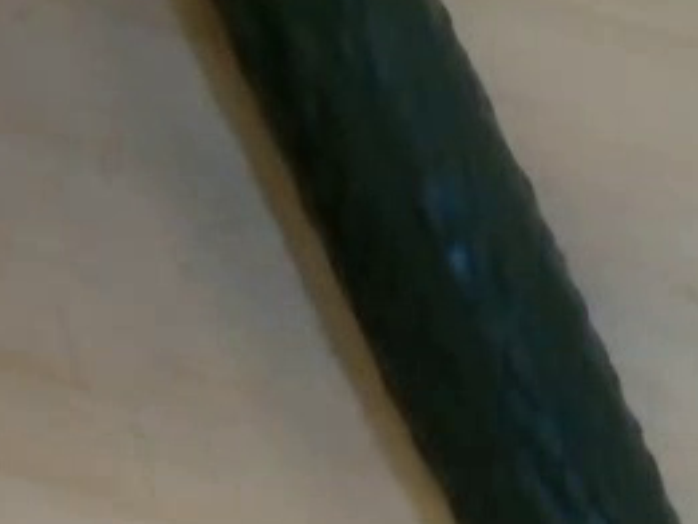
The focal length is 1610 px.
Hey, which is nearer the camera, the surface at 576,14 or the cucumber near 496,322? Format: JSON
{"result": "cucumber near 496,322"}

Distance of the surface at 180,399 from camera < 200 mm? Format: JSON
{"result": false}

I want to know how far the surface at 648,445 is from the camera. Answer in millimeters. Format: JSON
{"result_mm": 305}

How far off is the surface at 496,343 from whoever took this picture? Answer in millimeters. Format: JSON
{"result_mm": 280}

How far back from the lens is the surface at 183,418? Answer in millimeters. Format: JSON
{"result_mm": 310}

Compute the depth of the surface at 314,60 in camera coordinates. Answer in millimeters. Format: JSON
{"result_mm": 293}

